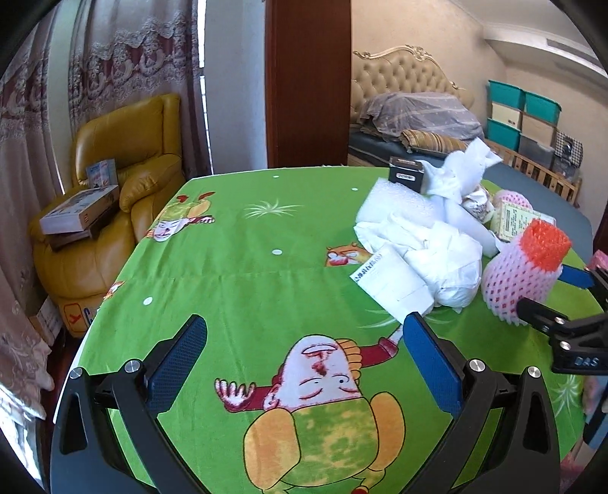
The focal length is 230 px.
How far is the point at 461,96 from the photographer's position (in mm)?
1913

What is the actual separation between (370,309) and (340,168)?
36.7 cm

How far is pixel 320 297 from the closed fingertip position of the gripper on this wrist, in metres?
0.070

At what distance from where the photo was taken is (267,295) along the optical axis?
201mm

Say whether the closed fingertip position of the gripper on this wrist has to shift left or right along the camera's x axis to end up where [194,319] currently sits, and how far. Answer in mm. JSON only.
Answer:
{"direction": "left", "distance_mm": 53}

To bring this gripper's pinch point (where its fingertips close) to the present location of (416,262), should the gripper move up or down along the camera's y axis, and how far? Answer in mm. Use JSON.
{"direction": "up", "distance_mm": 26}

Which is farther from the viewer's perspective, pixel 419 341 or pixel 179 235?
pixel 179 235

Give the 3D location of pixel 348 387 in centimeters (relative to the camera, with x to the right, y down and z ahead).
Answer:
(2.8, 9.0, 13.5)

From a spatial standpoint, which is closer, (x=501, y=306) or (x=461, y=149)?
(x=501, y=306)

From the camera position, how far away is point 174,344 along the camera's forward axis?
0.078 metres

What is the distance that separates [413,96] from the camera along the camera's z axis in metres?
1.411

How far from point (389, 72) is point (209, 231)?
223.0 centimetres

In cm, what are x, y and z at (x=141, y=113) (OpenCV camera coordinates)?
(-99.7, -83.4, 96.9)

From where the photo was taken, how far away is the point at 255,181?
423 mm

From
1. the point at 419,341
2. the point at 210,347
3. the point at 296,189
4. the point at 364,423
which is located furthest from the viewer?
the point at 296,189

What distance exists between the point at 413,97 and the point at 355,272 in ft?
6.161

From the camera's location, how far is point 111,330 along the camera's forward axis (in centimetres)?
15.6

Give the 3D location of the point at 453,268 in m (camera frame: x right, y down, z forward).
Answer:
(0.109, 0.013, 0.149)

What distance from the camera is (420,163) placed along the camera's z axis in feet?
0.784

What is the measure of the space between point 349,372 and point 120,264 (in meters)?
0.904

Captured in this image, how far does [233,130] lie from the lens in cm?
125.8

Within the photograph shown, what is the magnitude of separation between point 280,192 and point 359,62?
192.7 cm

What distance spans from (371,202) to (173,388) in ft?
0.739

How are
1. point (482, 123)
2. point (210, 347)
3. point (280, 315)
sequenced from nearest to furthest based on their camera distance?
point (210, 347), point (280, 315), point (482, 123)

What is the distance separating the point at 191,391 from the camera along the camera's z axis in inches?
5.01

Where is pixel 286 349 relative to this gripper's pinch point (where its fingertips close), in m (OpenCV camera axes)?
(-0.014, 0.036, 0.029)

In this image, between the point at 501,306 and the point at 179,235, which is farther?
the point at 179,235
